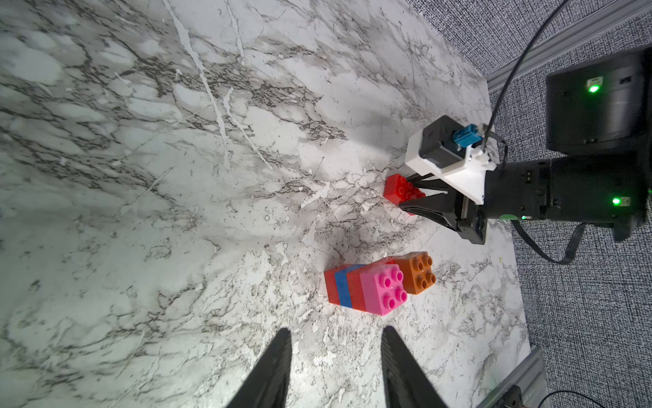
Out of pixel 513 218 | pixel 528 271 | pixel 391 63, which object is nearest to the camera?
pixel 513 218

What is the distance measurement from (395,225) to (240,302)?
21.2 cm

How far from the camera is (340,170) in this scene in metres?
0.272

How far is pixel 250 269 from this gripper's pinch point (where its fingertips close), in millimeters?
122

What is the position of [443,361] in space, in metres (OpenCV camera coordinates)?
(0.162, 0.211, 0.336)

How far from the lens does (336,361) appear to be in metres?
0.230

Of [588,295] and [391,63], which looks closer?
[391,63]

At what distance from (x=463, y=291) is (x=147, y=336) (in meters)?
0.433

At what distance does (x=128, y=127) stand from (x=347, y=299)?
0.211 meters

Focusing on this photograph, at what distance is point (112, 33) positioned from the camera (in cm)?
16.3

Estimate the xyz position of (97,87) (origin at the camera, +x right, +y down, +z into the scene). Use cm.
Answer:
(-15.9, -7.6, 15.4)

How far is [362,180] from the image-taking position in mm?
291

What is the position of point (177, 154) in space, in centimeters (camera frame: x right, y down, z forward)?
(-12.0, -3.9, 17.5)

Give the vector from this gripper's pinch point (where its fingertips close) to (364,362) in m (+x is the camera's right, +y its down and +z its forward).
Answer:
(0.034, 0.109, 0.155)

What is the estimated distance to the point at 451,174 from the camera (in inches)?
9.33

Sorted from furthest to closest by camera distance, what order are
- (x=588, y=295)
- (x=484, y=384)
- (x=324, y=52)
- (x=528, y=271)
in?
(x=528, y=271)
(x=588, y=295)
(x=484, y=384)
(x=324, y=52)

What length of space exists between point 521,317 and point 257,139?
26.94 inches

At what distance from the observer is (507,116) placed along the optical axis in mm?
672

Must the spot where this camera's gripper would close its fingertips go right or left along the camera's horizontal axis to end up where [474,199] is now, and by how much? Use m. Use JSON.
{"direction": "right", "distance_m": 0.152}

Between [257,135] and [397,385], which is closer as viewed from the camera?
[397,385]

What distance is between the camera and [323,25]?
0.948 ft

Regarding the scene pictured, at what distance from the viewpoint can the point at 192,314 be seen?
0.544 feet

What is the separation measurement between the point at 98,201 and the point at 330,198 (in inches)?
7.28

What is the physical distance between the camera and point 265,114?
0.224 m

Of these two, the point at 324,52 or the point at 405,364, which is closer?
the point at 405,364

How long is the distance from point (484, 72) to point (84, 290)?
2.908 feet

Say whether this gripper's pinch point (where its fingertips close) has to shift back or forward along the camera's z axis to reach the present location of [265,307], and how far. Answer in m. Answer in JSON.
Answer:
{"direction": "forward", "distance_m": 0.102}
